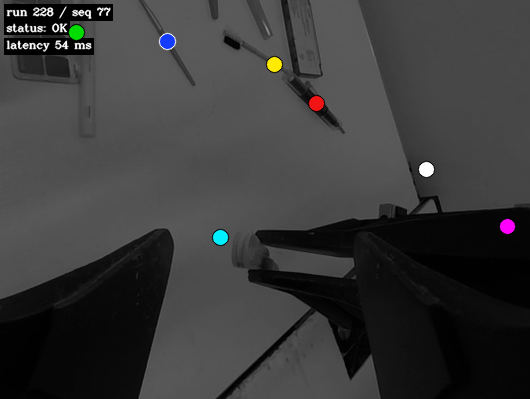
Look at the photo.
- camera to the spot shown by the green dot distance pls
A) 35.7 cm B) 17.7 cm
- A)
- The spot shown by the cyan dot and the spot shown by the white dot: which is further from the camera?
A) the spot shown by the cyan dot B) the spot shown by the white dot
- B)
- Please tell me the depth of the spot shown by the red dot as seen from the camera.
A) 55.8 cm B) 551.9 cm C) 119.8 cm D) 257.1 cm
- A)
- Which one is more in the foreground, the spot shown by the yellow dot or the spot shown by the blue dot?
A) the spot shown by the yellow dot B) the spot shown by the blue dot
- B)
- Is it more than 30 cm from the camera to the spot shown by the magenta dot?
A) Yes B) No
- B)
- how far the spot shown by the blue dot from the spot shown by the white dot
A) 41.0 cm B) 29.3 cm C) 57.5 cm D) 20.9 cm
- C)
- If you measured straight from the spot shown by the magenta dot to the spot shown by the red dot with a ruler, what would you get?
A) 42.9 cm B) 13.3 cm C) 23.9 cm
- A)
